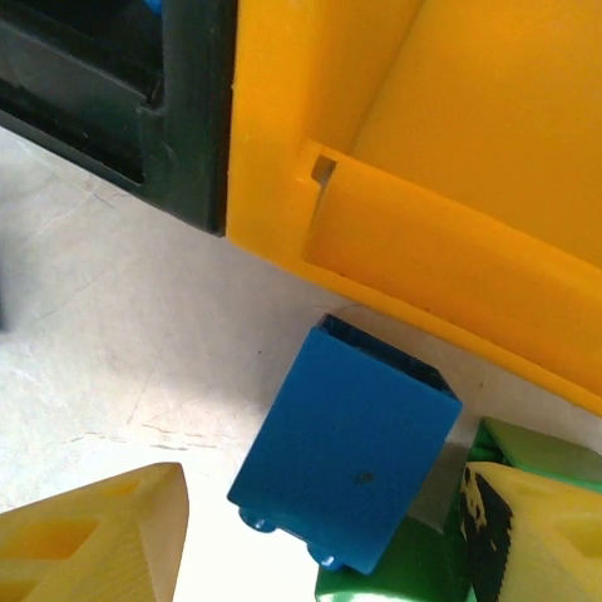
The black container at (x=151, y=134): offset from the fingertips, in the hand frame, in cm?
2.7cm to the left / 6.2cm up / 1.1cm forward
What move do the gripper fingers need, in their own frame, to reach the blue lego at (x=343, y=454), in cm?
0.3cm to the right / 0.8cm up / 0.1cm forward
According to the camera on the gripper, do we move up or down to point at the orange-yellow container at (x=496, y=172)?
up
